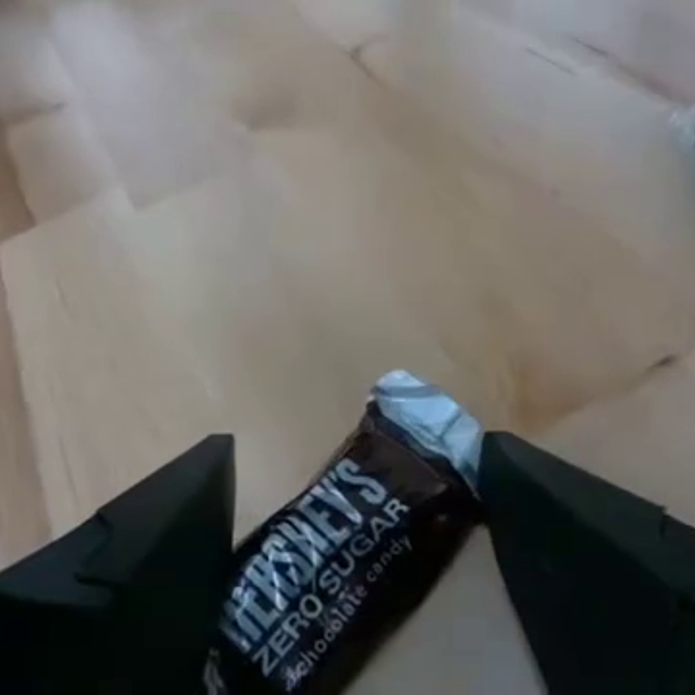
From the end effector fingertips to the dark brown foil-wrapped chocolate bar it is 0.028 m.
